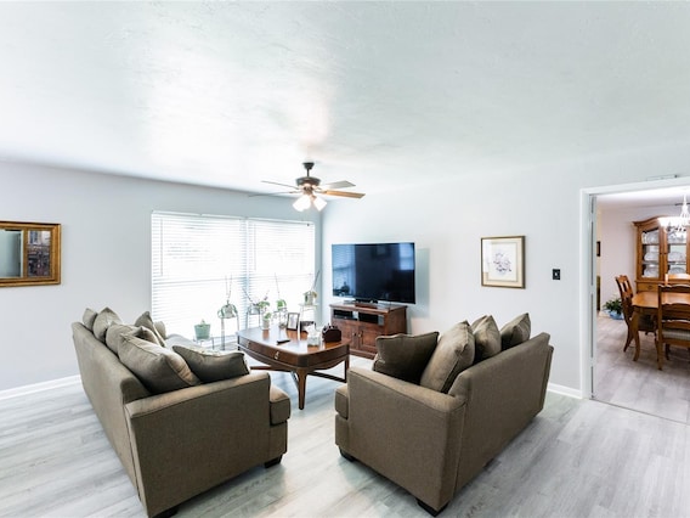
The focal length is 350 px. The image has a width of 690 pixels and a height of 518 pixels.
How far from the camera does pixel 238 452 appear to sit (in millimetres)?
2143

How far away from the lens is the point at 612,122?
253cm

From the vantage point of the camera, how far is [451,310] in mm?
4538

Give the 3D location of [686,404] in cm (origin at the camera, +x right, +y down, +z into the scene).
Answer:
(319, 135, 324)

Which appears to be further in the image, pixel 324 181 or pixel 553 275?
pixel 324 181

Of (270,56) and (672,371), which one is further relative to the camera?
(672,371)

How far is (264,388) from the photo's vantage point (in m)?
2.23

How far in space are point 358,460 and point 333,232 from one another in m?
4.11

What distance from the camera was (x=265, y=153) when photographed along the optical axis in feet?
10.8

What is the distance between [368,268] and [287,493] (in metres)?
3.36

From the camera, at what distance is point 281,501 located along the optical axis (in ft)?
6.63

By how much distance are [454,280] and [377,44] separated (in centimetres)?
340

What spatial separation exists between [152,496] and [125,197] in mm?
3466

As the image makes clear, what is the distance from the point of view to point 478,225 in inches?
167

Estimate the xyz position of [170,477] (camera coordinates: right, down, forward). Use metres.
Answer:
(-0.94, 1.17, 1.88)

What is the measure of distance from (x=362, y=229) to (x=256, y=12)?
4271 millimetres

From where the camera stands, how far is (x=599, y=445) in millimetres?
2595

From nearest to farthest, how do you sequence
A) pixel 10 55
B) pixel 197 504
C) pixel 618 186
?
pixel 10 55 < pixel 197 504 < pixel 618 186

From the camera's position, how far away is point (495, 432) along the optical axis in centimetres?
229

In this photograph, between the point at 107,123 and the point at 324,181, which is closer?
the point at 107,123

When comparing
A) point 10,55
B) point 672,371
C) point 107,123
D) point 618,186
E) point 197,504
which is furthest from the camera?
point 672,371

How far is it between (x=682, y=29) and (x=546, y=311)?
2778 mm

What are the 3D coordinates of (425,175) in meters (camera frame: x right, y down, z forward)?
(1.00, -1.03, 4.29)
